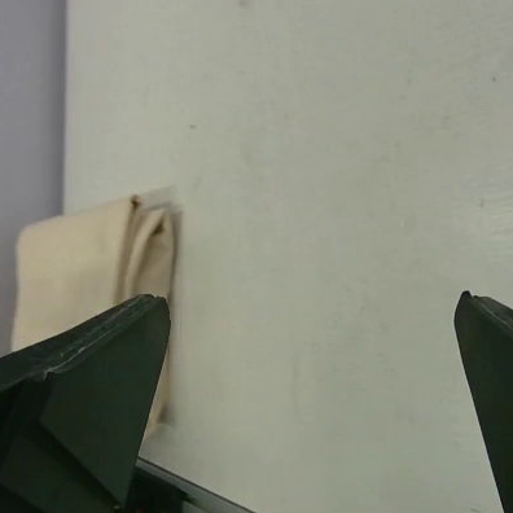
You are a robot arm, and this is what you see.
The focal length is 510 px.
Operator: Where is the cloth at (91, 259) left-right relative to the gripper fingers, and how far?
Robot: left by 0.230 m
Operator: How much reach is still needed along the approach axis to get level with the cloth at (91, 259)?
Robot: 0.244 m
